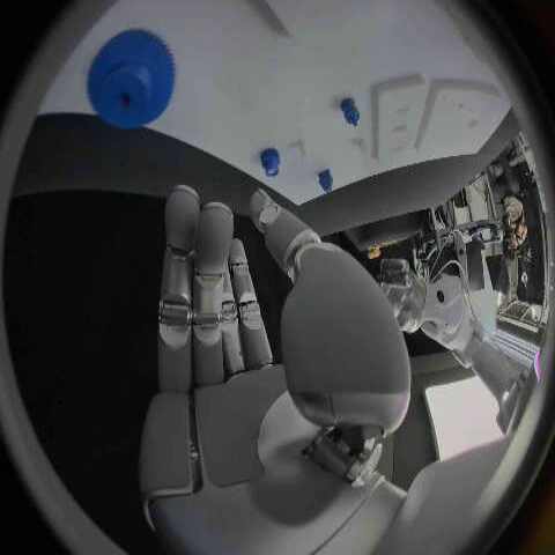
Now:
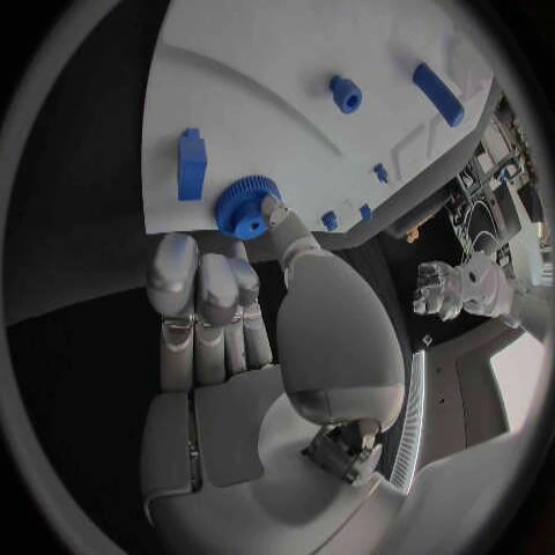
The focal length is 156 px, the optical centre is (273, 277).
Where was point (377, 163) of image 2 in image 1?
[348, 97]
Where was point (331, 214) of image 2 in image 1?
[273, 153]
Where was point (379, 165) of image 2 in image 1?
[351, 102]
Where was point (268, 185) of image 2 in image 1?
[154, 44]
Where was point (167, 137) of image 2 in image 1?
out of view
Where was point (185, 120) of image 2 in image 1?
out of view
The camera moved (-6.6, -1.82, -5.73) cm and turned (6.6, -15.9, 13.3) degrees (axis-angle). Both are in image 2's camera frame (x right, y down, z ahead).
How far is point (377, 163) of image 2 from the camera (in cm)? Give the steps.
In image 1: (348, 97)
Lens distortion: too large to triangulate
Estimated depth ≈ 14.4 cm
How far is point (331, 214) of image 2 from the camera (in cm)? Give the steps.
In image 1: (273, 153)
Lens distortion: too large to triangulate
Estimated depth ≈ 21.5 cm
